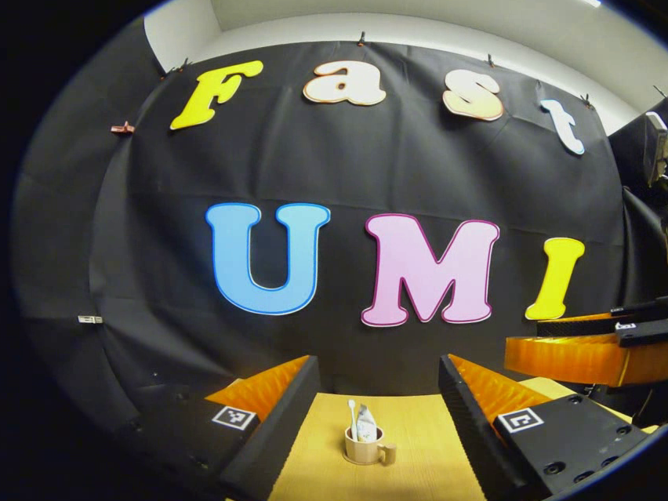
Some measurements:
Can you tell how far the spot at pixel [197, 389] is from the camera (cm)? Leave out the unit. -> 63.4
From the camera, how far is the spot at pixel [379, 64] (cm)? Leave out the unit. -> 59.3
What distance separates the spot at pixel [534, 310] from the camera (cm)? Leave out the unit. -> 54.0
